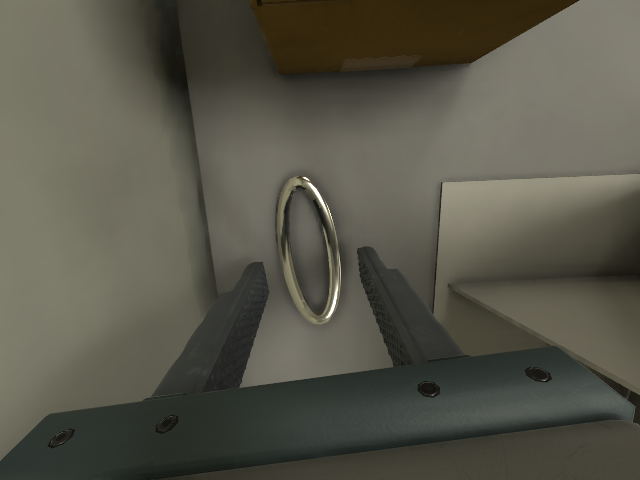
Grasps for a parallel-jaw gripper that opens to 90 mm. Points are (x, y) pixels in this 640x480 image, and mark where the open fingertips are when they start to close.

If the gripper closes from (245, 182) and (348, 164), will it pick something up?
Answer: No

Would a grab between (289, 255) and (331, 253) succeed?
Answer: No

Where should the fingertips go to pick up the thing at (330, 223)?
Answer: [[267, 258], [353, 250]]

